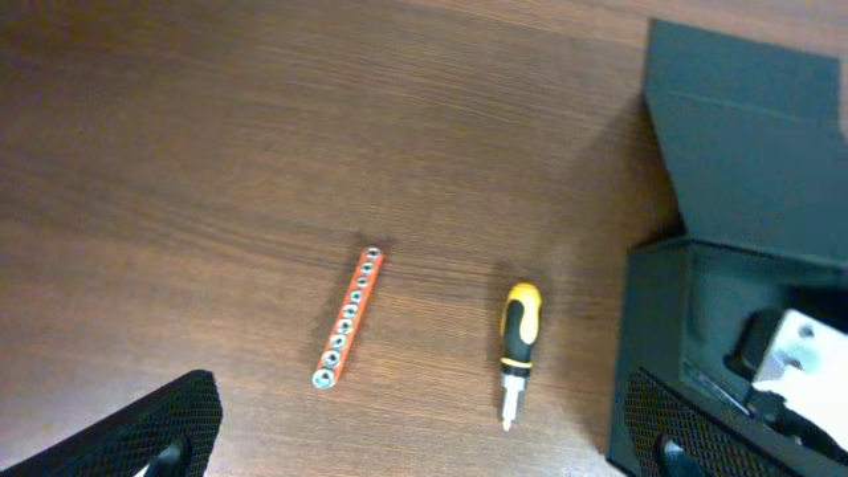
Q: Starting at the orange socket rail located at (350, 318) and applying the offset to the yellow-black screwdriver located at (518, 335) twice, on which side of the yellow-black screwdriver located at (518, 335) do you land, right or left?
A: Right.
Q: If the two objects switched spots, which would shift left in the camera's view, the orange socket rail located at (350, 318) or the yellow-black screwdriver located at (518, 335)?
A: The yellow-black screwdriver.
